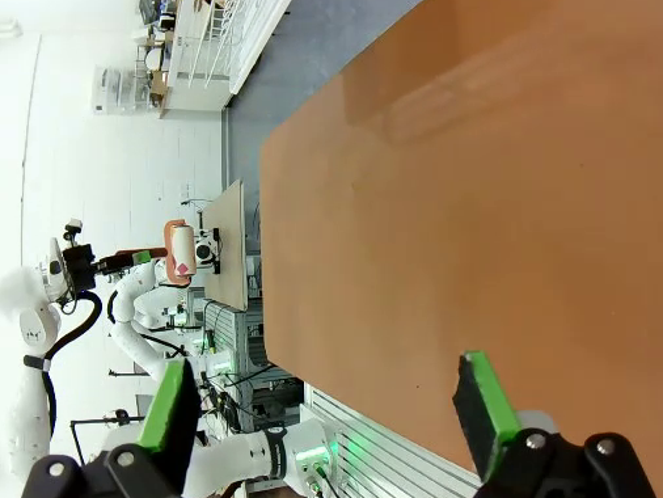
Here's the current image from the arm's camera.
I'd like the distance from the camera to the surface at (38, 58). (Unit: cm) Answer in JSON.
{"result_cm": 352.5}
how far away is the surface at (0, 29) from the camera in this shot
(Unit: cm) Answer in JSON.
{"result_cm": 322.9}
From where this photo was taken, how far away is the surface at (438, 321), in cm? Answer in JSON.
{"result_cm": 57.0}
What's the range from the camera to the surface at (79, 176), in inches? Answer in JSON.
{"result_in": 144.8}
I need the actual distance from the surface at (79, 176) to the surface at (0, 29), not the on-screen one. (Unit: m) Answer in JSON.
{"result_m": 1.658}
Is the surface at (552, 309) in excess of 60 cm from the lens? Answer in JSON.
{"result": false}
